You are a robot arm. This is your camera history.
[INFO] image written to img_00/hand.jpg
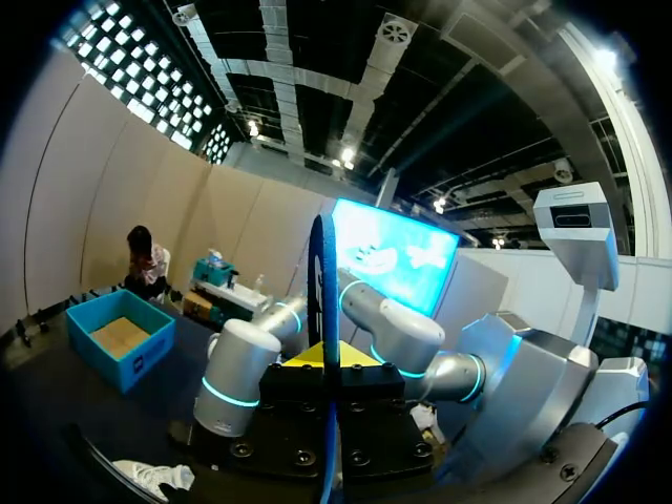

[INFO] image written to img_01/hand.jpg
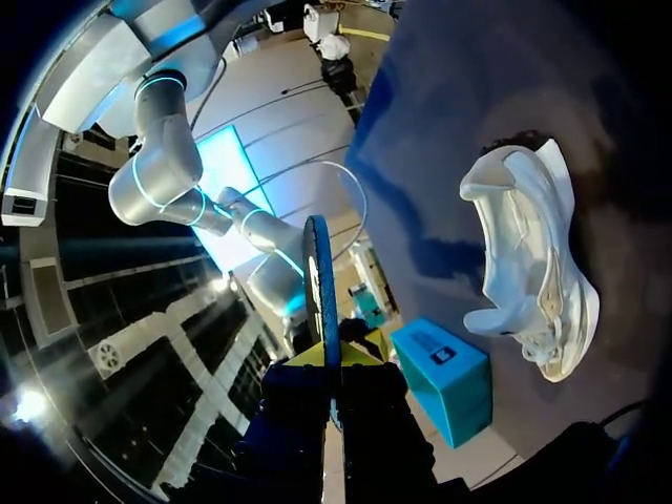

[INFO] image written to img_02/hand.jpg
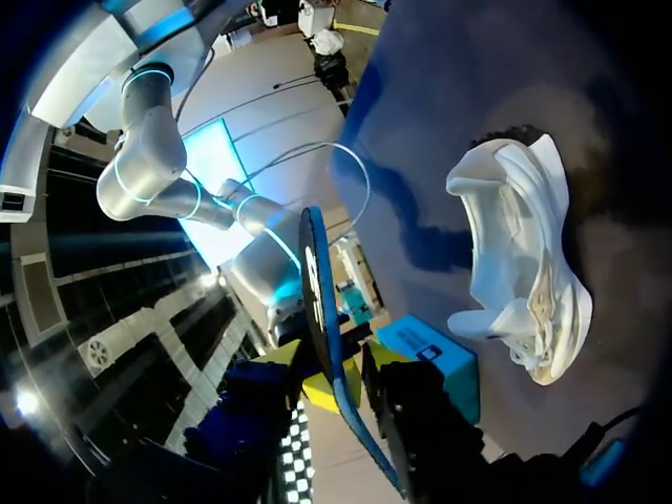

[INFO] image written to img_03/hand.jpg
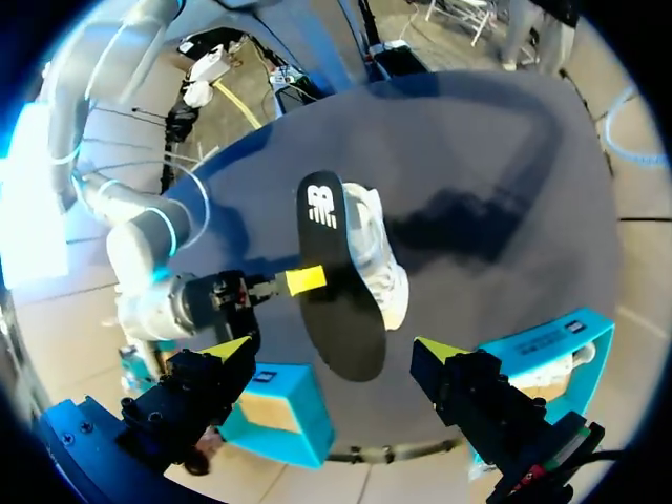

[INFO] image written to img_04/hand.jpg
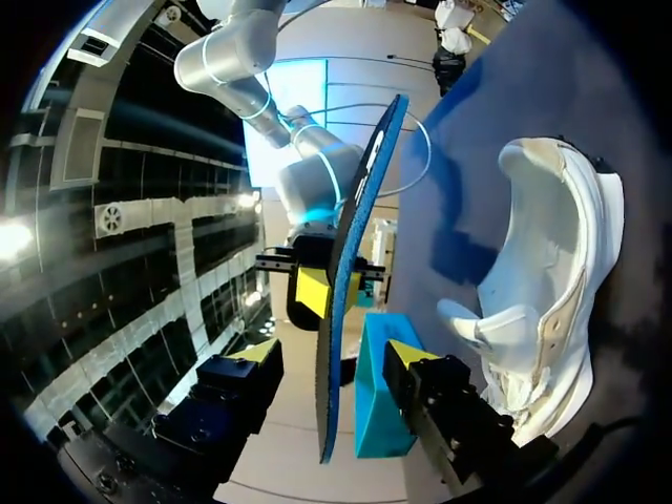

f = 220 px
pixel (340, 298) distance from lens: 0.1 meters
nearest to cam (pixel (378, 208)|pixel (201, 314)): Pixel (378, 208)
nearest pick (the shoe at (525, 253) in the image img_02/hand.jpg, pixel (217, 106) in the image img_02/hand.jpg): The shoe at (525, 253) in the image img_02/hand.jpg
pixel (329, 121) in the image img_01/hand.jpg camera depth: 2.0 meters
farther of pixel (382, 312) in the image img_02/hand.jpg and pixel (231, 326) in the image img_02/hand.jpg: Pixel (231, 326) in the image img_02/hand.jpg
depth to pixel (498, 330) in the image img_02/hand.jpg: 0.1 meters
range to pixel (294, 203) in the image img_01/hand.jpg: 2.1 meters
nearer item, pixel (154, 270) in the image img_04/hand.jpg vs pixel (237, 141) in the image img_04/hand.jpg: Pixel (154, 270) in the image img_04/hand.jpg
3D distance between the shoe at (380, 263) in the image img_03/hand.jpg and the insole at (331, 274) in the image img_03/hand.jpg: 0.1 meters
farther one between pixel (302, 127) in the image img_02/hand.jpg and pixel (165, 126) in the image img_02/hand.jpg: Pixel (302, 127) in the image img_02/hand.jpg
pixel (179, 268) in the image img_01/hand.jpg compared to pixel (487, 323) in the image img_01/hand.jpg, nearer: Pixel (487, 323) in the image img_01/hand.jpg
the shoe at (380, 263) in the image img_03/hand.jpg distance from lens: 0.3 meters
